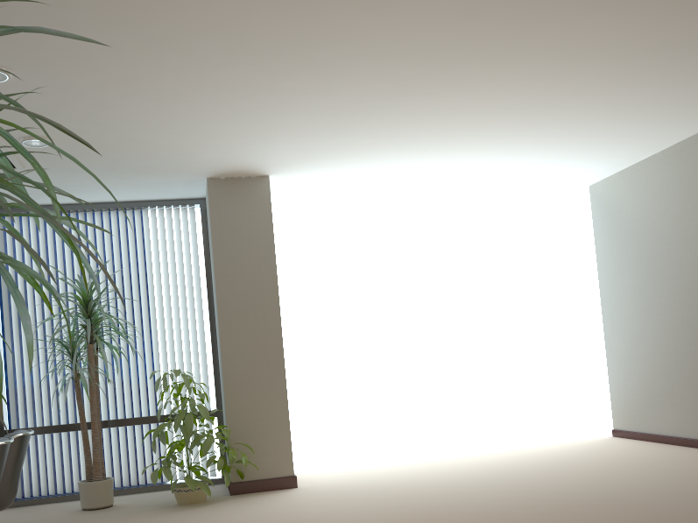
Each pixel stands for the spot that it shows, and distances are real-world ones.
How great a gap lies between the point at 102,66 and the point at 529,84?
297 centimetres

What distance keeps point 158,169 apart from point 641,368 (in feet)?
18.2

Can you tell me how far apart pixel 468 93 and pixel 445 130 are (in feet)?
2.86

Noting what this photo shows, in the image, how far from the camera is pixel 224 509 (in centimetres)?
639

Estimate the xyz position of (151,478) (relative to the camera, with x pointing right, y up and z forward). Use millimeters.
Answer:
(-1742, -1915, 6663)

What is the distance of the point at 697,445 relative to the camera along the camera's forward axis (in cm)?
757

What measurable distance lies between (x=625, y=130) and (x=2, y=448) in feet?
19.0

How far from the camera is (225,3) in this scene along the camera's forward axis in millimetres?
4130

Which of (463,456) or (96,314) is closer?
(96,314)

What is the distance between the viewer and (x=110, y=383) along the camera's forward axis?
7969 mm

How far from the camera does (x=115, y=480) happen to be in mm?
7852

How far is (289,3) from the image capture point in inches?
165

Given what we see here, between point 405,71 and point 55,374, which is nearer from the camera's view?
point 405,71

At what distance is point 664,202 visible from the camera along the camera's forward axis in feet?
26.5

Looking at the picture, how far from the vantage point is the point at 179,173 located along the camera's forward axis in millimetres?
7266

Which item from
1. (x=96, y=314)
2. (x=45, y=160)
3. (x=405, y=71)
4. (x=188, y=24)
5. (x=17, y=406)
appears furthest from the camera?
(x=17, y=406)

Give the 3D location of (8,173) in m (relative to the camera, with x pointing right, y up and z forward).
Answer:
(-0.71, 0.18, 1.63)

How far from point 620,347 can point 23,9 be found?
7251 millimetres

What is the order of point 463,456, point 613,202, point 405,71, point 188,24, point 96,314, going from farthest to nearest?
point 613,202 → point 463,456 → point 96,314 → point 405,71 → point 188,24

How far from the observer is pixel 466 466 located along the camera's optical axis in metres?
7.70

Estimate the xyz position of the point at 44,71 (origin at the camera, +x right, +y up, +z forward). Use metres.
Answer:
(-1.83, 1.13, 4.75)

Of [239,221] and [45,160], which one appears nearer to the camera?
[45,160]

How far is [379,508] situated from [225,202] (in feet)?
10.9
